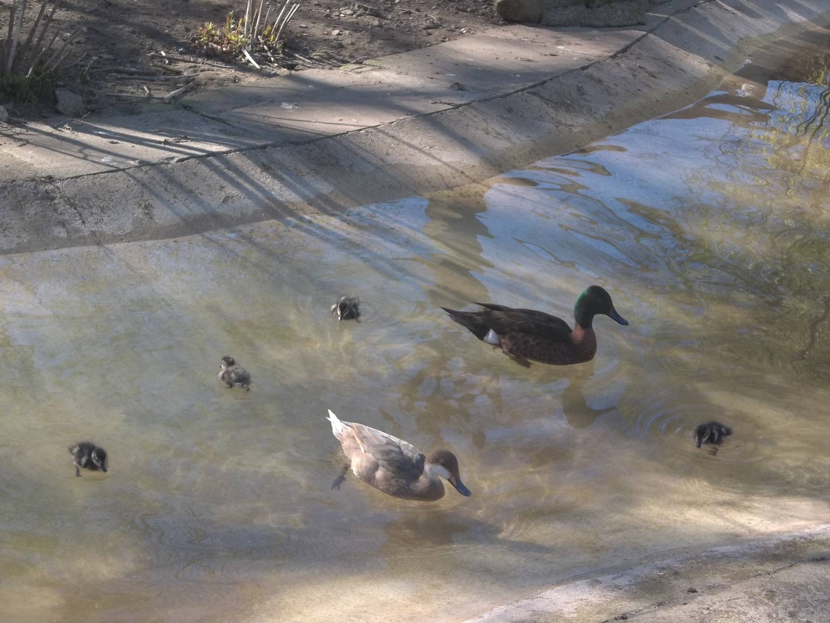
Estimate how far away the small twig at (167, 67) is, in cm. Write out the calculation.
Edges: (151, 61), (183, 73)
True size ≈ 8.5 cm
Size in the image = √((183 - 151)² + (73 - 61)²) = 34 px
Focal length ≈ 2060 px
Distance from the camera = focal length × true size / size in the image = 2060 × 8.5 / 34 = 515.0 cm
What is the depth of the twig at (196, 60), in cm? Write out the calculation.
Edges: (147, 54), (231, 68)
True size ≈ 22.0 cm
Size in the image = √((231 - 147)² + (68 - 54)²) = 85 px
Distance from the camera = focal length × true size / size in the image = 2060 × 22.0 / 85 = 533.2 cm
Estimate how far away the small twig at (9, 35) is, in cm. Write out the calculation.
Edges: (9, 5), (6, 72)
True size ≈ 16.7 cm
Size in the image = √((9 - 6)² + (72 - 5)²) = 67 px
Distance from the camera = focal length × true size / size in the image = 2060 × 16.7 / 67 = 513.5 cm
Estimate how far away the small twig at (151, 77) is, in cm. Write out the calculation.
Edges: (108, 76), (193, 78)
True size ≈ 21.2 cm
Size in the image = √((193 - 108)² + (78 - 76)²) = 85 px
Distance from the camera = focal length × true size / size in the image = 2060 × 21.2 / 85 = 513.8 cm
